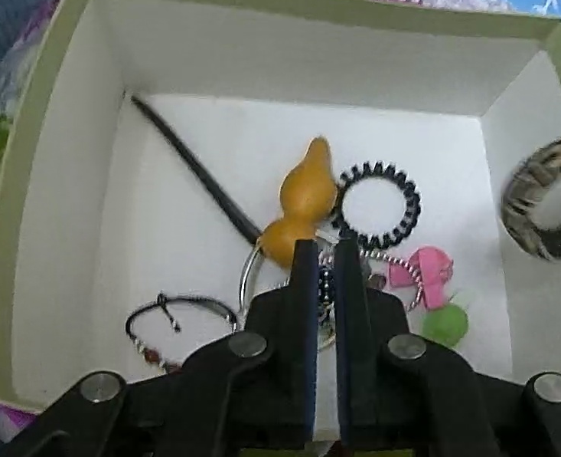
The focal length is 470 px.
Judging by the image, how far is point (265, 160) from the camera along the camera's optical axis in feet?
0.870

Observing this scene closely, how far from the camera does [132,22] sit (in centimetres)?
20.3

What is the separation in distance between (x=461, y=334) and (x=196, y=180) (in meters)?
0.170

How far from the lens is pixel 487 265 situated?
26.1cm

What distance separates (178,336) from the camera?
231 millimetres

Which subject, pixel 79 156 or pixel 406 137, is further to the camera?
pixel 406 137

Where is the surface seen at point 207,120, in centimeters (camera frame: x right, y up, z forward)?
(-4.3, 6.1, 26.7)

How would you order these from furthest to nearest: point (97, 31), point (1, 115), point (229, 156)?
point (229, 156)
point (97, 31)
point (1, 115)

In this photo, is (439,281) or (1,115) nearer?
(1,115)

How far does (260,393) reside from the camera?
79 millimetres

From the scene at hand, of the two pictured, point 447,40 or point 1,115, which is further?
point 447,40

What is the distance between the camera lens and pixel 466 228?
0.874 ft

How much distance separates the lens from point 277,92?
10.40 inches

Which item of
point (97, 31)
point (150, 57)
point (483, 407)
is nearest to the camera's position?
point (483, 407)

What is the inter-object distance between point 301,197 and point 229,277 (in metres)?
0.056

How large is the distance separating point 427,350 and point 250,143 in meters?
0.204

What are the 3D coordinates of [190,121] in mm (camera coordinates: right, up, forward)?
(-53, 61, 266)

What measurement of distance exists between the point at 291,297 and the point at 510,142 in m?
0.209

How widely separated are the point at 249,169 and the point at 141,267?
0.267ft

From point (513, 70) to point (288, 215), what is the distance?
0.148 metres

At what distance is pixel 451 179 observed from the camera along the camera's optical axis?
0.274 m

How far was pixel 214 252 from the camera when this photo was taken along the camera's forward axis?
0.814 ft

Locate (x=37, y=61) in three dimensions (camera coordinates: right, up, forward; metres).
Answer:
(-0.093, 0.057, 0.152)
